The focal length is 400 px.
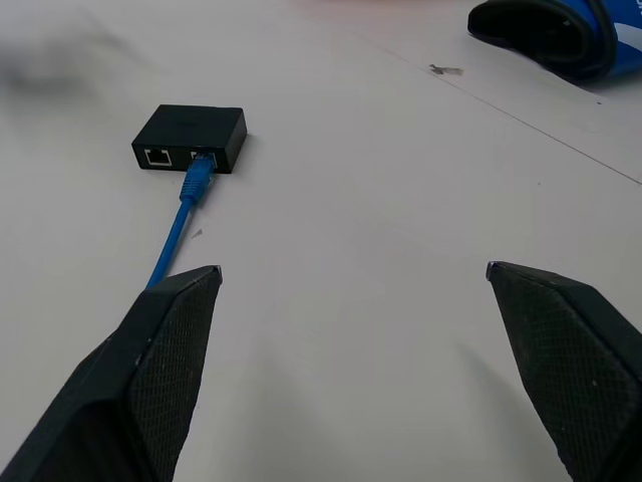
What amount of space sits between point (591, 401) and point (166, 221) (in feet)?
0.621

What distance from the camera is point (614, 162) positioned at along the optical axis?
243mm

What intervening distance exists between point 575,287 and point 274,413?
8.7 cm

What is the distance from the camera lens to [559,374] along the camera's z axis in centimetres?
7.3

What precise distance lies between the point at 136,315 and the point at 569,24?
393 mm

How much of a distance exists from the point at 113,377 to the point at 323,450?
74mm

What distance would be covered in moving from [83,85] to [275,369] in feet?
0.952

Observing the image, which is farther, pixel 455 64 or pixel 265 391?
pixel 455 64

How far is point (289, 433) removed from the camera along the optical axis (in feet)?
0.374

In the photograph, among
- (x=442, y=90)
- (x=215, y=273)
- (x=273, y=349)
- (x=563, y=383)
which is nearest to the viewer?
(x=563, y=383)

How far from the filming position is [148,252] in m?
0.188

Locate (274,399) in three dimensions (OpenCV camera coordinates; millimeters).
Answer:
(-13, 49, 122)

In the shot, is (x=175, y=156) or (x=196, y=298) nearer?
(x=196, y=298)

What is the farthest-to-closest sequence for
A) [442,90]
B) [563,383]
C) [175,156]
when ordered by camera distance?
[442,90] → [175,156] → [563,383]

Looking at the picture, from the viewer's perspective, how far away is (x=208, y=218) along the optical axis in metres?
0.206

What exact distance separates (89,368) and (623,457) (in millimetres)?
84

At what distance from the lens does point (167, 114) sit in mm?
241

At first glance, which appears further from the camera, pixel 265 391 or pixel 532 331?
pixel 265 391

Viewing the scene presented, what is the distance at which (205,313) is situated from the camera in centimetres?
9.1

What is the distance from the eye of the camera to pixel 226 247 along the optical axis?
19.2cm

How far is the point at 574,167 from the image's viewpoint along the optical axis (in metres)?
0.240

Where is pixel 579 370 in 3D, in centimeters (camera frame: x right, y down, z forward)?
(4.5, 2.2, 6.7)

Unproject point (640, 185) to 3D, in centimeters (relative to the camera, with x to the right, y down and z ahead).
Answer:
(18.9, -3.2, 22.7)
